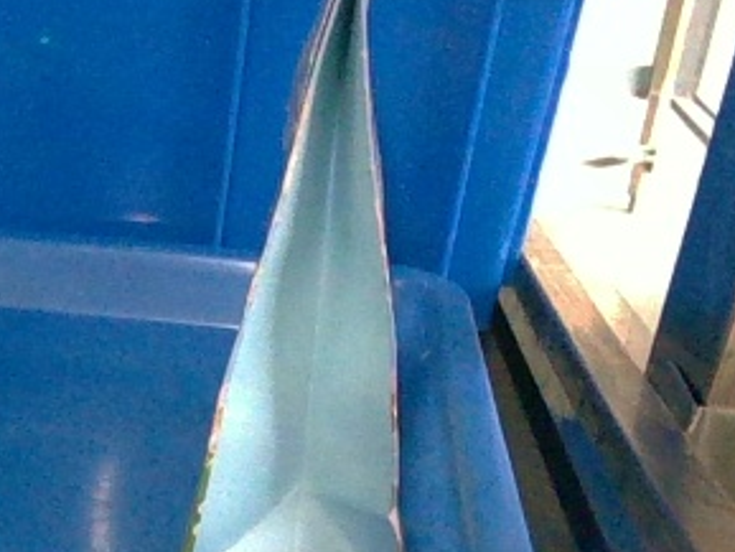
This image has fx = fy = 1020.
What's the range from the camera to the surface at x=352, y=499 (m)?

0.244

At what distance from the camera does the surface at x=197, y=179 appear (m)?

0.434

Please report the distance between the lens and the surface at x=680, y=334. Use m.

0.348

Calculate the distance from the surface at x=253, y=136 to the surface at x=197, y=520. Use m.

0.221

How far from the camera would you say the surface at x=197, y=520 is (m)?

0.242

